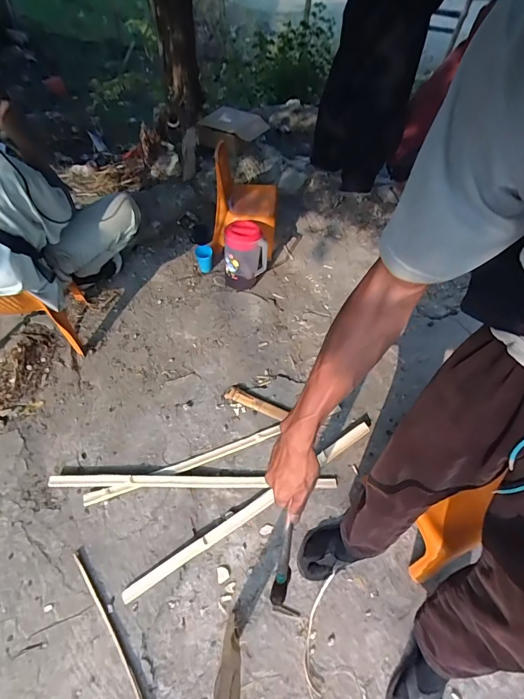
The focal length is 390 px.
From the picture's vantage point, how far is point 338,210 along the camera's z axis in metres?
2.25

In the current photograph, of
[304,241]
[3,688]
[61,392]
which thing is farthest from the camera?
[304,241]

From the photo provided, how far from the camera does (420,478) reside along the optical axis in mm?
758

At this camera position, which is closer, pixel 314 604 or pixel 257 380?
pixel 314 604

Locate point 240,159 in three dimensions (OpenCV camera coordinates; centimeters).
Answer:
(-11.5, -102.8, 210.5)

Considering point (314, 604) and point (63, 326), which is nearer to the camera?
point (314, 604)

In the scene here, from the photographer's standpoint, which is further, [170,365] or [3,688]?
[170,365]

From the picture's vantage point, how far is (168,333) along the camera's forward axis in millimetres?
1642

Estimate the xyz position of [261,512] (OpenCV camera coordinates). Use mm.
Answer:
(-1, 506, 1201)

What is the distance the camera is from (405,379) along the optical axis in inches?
58.73

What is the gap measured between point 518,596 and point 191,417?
1033 mm

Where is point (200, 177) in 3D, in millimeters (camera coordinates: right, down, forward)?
(-325, -915, 2063)

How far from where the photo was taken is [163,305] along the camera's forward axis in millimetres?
1714

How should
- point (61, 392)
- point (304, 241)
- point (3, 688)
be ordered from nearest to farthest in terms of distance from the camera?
point (3, 688)
point (61, 392)
point (304, 241)

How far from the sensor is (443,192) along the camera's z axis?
0.929ft

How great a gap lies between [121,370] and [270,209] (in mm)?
998

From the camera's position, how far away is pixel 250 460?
1299 mm

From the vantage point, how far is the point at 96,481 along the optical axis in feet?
4.00

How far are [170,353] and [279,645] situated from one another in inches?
40.53

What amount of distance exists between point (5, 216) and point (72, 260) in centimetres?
31.4

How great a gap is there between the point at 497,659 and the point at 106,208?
61.71 inches

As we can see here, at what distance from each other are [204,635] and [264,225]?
58.71 inches

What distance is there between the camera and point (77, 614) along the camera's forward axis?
102.0 centimetres
